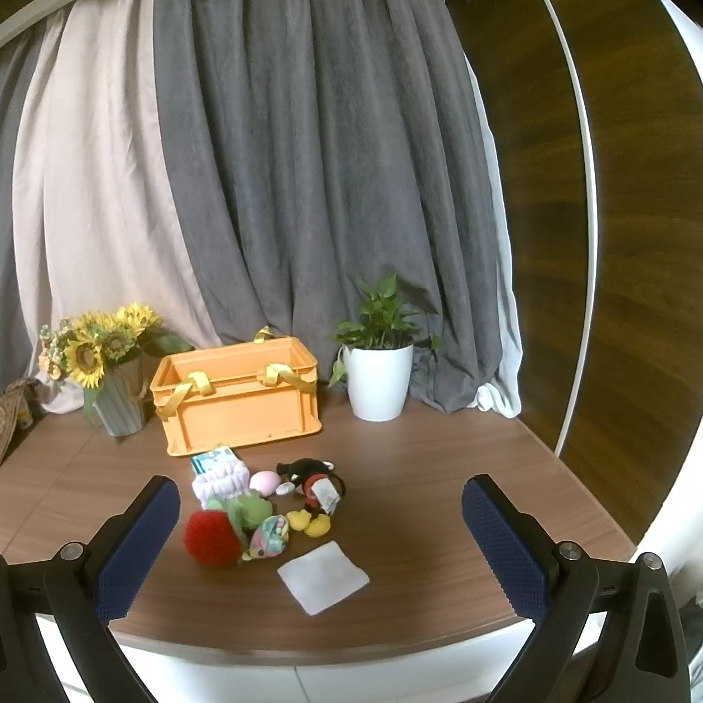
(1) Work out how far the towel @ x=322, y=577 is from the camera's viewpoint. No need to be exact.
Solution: 13 in
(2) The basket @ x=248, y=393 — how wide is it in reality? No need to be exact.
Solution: 11 in
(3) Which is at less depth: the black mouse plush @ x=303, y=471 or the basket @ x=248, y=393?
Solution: the black mouse plush
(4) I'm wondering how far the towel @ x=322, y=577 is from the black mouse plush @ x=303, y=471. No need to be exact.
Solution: 6 in
